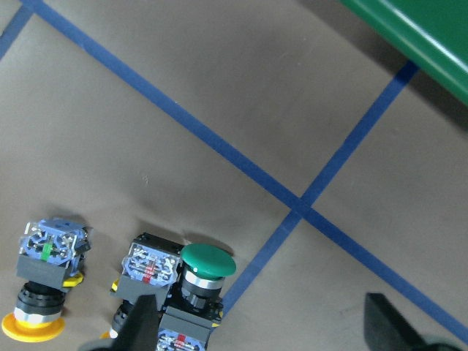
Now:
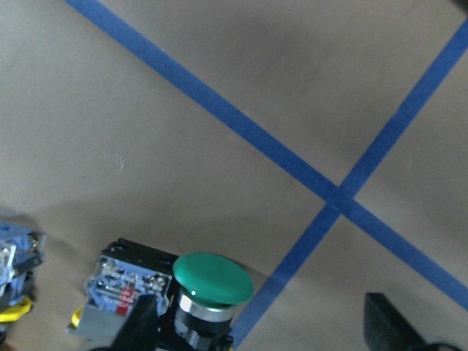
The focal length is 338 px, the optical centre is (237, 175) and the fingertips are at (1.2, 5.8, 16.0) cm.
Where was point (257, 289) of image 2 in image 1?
[241, 271]
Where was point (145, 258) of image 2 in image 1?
[162, 245]
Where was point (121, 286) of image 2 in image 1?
[145, 263]
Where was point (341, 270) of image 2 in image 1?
[302, 258]
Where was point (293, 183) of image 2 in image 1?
[267, 195]
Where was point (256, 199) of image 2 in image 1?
[240, 206]
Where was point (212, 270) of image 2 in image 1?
[208, 254]
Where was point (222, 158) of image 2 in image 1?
[217, 177]
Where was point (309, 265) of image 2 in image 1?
[279, 254]
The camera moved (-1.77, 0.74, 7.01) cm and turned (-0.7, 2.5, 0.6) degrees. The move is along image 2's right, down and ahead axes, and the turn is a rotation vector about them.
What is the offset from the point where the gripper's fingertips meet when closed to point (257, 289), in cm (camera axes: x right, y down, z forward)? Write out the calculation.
In image 1: (241, 271)
Lens distortion: small
Corrected for the turn = (241, 271) rotated by (0.7, -2.5, -0.6) degrees = (227, 267)
Shift in x = 227 − 257 = -30 px
Pixels from centre = 227 − 237 = -10 px
Depth = (focal length × move right − pixels from centre × move ahead) / shift = (338 × (-1.77) − (-10) × 7.01) / (-30) = (-598.26 − (-70.1)) / (-30) = -528.16 / (-30) = 17.6 cm
Right of the camera = (x − centre x) × depth / focal length = (257 − 237) × 17.6 / 338 = 1.0 cm
Down from the camera = (y − centre y) × depth / focal length = (289 − 175) × 17.6 / 338 = 5.9 cm
From the fingertips = (right, down, depth) − fingertips = (1.0, 5.9, 17.6) − (1.2, 5.8, 16.0) = (-0.2, 0.1, 1.6) cm
Between the fingers? no
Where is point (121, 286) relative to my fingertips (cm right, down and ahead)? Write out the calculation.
In image 1: (145, 263)
Lens distortion: small
Corrected for the turn = (145, 263) rotated by (0.7, -2.5, -0.6) degrees = (130, 261)
Shift in y = 261 − 286 = -25 px
Pixels from centre = 261 − 175 = 86 px
Depth = (focal length × move down − pixels from centre × move ahead) / shift = (338 × 0.74 − 86 × 7.01) / (-25) = (250.12 − 602.86) / (-25) = -352.74 / (-25) = 14.1 cm
Right of the camera = (x − centre x) × depth / focal length = (121 − 237) × 14.1 / 338 = -4.8 cm
Down from the camera = (y − centre y) × depth / focal length = (286 − 175) × 14.1 / 338 = 4.6 cm
From the fingertips = (right, down, depth) − fingertips = (-4.8, 4.6, 14.1) − (1.2, 5.8, 16.0) = (-6.0, -1.2, -1.9) cm
Between the fingers? no
